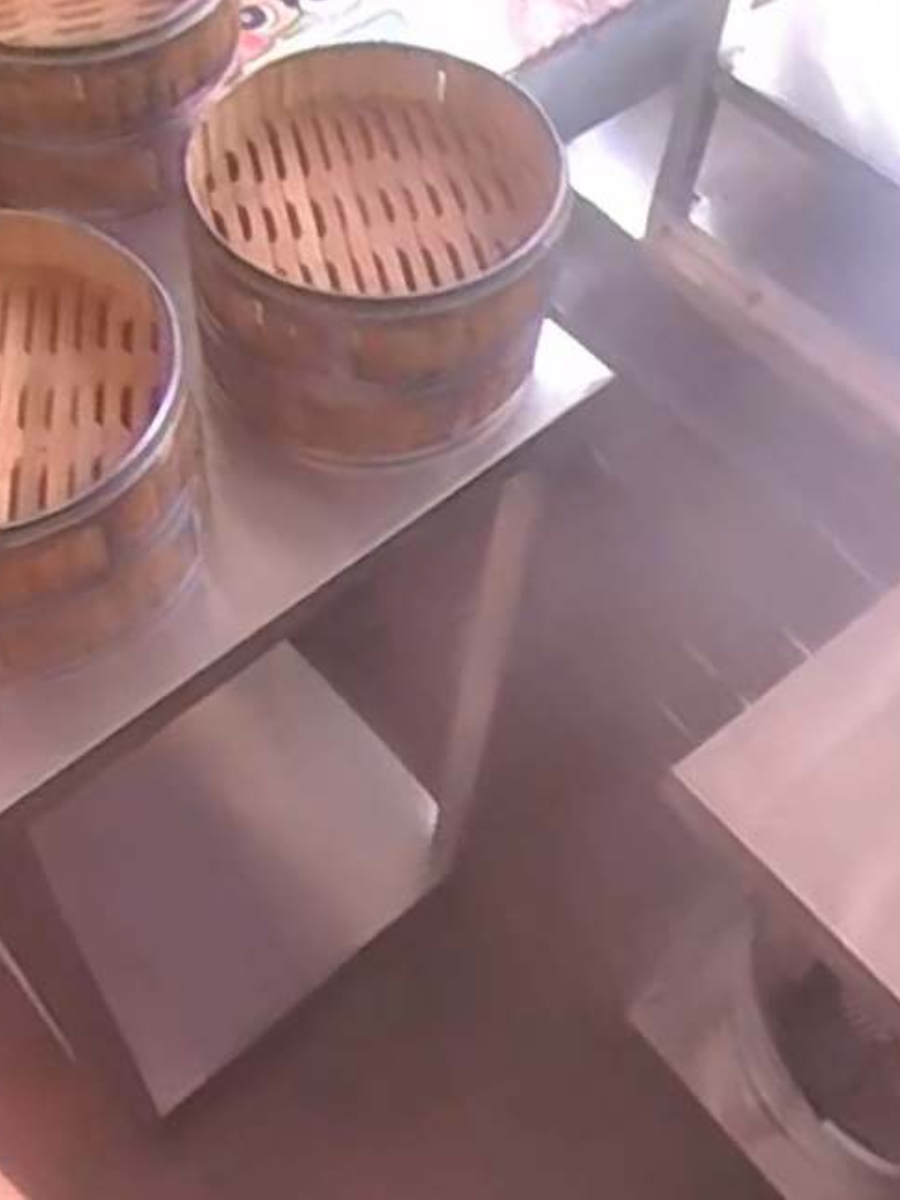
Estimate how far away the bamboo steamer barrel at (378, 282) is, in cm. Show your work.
Edge pixels: (375, 41), (375, 466)
Physical size ~ 24.7 cm
Size in the image = 466 - 41 = 425 px
Focal length ~ 1350 px
Distance from the camera = focal length * physical size / size in the image = 1350 * 24.7 / 425 = 78.5 cm
